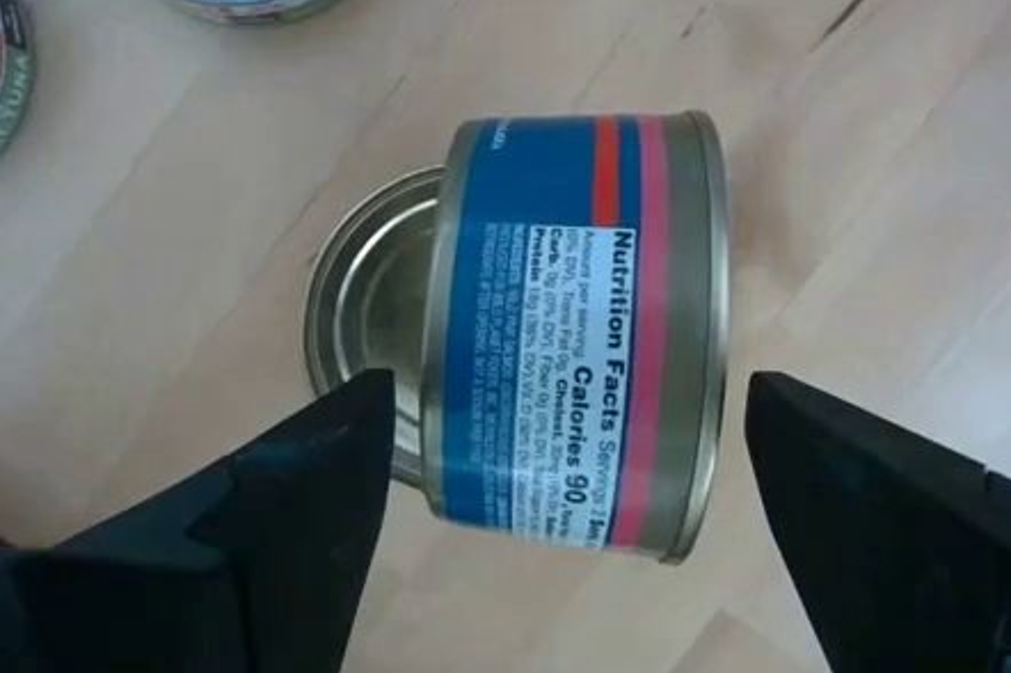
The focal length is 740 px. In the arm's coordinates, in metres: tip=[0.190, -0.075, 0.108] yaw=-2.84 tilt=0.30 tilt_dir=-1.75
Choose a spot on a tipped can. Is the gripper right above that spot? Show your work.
Tipped can: pixel (579, 330)
Where the gripper would land: (550, 399)
Error right in the image ~ 0.003 m
Error up in the image ~ 0.011 m
Image right, in the arm's axes = (cos(yaw), sin(yaw)) = (cos(-2.84), sin(-2.84)) = (-0.955, -0.297)
Image up, in the arm's axes = (-sin(yaw), cos(yaw)) = (0.297, -0.955)
Move = error right * image right + error up * image up = 0.003 * (-0.955, -0.297) + 0.011 * (0.297, -0.955) = (0.000, -0.011) m
Target = tip + move = (0.190, -0.075) + (0.000, -0.011) = (0.190, -0.086) m
Distance to move = sqrt(0.000**2 + (-0.011)**2) = 0.011 m
Lined up (within 0.02 m)? 0.011 < 0.02, so yes
